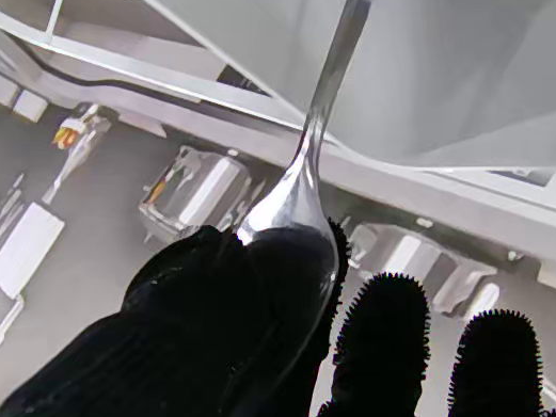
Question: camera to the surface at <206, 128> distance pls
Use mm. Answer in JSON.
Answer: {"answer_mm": 586}

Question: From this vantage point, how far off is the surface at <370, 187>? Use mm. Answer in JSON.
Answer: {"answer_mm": 439}

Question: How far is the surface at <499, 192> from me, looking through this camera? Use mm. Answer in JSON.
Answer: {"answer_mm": 380}

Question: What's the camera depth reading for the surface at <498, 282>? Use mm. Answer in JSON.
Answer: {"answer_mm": 349}

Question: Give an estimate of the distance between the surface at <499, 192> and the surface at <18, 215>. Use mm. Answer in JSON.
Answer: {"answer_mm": 566}

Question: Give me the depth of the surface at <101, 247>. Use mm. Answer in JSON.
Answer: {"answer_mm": 582}

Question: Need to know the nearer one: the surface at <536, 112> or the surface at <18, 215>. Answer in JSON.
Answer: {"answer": "surface at <536, 112>"}

